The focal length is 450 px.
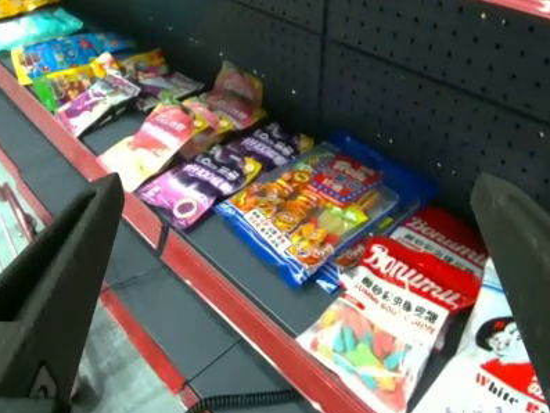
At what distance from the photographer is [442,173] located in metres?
0.606

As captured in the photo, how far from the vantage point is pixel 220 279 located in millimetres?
541

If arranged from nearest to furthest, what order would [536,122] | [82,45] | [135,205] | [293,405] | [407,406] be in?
1. [407,406]
2. [536,122]
3. [135,205]
4. [293,405]
5. [82,45]

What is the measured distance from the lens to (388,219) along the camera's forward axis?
0.578 m

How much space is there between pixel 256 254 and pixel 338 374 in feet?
0.582

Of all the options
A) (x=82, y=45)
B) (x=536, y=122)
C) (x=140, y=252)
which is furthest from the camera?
(x=140, y=252)

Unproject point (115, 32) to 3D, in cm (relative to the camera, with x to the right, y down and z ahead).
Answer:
(-37.3, -40.7, 106.2)

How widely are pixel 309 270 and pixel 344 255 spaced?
56 millimetres

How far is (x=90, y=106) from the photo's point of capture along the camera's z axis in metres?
0.783

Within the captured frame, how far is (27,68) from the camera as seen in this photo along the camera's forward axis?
88.0 cm

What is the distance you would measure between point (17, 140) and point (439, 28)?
1.345m

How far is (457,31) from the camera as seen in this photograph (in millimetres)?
497

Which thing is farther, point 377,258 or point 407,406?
point 377,258

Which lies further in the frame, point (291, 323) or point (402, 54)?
point (402, 54)

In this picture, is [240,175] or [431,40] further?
[240,175]

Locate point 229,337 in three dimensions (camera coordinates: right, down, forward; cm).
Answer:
(-9.1, 26.5, 92.3)

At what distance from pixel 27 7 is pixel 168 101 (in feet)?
2.293

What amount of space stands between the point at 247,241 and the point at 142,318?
529mm

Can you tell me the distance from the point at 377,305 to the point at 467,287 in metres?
0.093

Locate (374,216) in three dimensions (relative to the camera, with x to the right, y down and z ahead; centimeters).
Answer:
(12.3, 1.3, 56.9)

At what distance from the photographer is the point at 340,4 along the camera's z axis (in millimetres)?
590

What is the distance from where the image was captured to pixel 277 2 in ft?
2.190

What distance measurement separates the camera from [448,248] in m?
0.550
